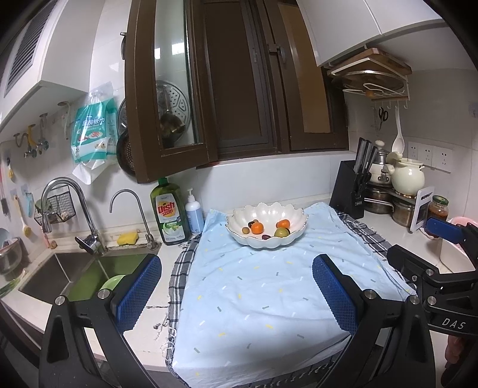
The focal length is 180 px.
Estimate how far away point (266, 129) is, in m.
0.826
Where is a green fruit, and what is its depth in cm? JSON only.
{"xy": [281, 232], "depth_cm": 56.4}
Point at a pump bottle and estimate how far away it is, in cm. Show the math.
Position in the image: (194, 215)
Endpoints: (189, 189), (198, 234)
Size in the image = sqrt((198 - 189)^2 + (234 - 189)^2) = 46 px
Real size: about 17.8 cm
Depth = focal length * real size / size in the image = 180 * 17.8 / 46 = 69.7 cm
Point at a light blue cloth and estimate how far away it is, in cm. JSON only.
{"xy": [256, 286], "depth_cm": 41.5}
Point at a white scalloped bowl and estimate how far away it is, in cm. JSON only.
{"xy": [294, 215], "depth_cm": 66.7}
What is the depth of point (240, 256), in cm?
54.2
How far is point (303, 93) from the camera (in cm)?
71.3
